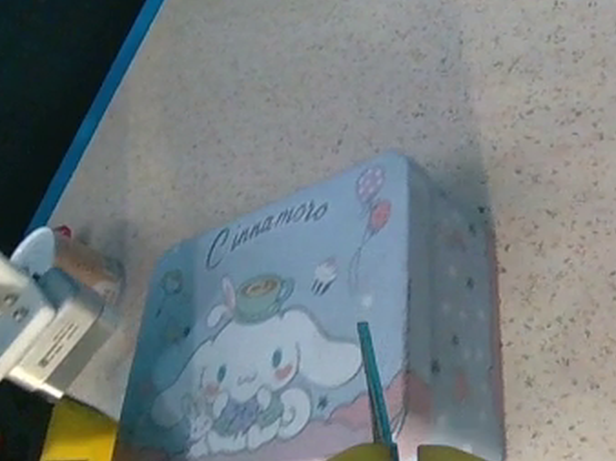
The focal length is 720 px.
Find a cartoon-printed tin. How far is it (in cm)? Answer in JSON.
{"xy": [245, 387], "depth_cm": 29.7}
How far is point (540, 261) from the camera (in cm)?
32.7
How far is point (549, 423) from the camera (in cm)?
29.0
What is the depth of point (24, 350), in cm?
26.4
